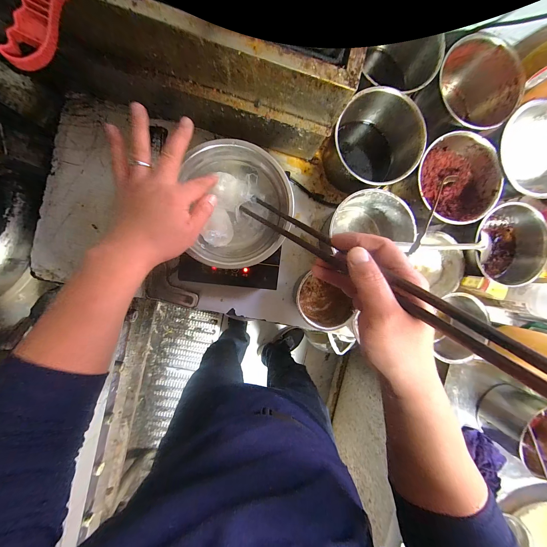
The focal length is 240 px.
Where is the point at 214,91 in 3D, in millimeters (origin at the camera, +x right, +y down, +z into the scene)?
(-87, -268, 354)

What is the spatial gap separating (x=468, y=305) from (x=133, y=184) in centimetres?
61.5

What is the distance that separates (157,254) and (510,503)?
948 mm

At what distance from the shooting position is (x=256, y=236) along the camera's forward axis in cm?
41.2

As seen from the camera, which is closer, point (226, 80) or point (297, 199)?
point (226, 80)

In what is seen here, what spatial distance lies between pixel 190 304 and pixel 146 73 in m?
0.37

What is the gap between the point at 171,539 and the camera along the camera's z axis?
18.9 cm

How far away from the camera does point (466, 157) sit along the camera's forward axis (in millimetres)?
466

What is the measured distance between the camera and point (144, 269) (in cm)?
27.8

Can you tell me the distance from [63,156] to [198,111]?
0.883 feet

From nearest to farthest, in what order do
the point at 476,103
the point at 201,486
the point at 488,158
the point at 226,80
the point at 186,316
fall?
the point at 201,486 < the point at 226,80 < the point at 488,158 < the point at 476,103 < the point at 186,316

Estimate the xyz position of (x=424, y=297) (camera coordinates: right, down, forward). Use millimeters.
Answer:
(121, 19, 192)

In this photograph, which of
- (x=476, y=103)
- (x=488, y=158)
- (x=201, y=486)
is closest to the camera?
(x=201, y=486)

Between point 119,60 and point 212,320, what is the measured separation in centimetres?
111.2

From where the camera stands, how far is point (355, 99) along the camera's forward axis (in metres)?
0.41

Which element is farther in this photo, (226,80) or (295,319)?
(295,319)

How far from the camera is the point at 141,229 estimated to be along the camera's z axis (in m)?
0.27

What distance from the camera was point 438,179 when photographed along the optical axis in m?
0.47

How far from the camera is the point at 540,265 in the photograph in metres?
0.45

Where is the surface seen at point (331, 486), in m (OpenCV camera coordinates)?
(0.068, 0.250, 0.282)

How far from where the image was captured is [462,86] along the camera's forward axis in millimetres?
492

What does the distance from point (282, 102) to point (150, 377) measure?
139.3cm

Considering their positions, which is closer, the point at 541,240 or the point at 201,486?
the point at 201,486
